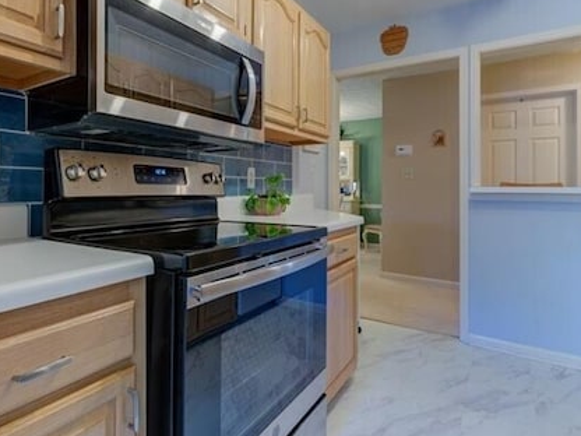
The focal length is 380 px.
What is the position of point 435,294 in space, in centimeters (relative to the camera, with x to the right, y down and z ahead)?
(146, 75, 396)

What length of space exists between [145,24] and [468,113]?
221 cm

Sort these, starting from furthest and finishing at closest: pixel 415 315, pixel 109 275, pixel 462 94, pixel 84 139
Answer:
pixel 415 315, pixel 462 94, pixel 84 139, pixel 109 275

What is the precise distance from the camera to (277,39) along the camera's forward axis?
1.79 meters

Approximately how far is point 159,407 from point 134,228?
0.68 meters

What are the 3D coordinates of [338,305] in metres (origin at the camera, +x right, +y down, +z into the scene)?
(0.23, 0.40, 1.85)

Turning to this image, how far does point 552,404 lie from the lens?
6.52 ft

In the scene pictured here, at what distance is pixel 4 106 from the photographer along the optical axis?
110 cm

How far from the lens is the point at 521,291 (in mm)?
2540

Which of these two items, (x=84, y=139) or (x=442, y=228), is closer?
(x=84, y=139)

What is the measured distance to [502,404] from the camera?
1.98 m

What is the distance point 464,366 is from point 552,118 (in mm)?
2817

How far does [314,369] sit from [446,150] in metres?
3.42

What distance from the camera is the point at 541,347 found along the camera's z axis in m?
2.49

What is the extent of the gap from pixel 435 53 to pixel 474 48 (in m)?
0.25

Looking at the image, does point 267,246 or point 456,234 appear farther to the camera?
point 456,234

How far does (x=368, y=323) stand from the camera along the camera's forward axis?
3.08 metres

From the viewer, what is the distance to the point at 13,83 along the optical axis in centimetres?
106

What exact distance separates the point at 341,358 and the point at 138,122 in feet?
4.69

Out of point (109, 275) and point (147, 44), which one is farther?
point (147, 44)

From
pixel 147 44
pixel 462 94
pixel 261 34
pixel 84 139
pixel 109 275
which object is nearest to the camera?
pixel 109 275

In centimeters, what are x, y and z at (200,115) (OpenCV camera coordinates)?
(-31, -35, 126)

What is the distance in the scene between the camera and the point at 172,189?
1.55 m
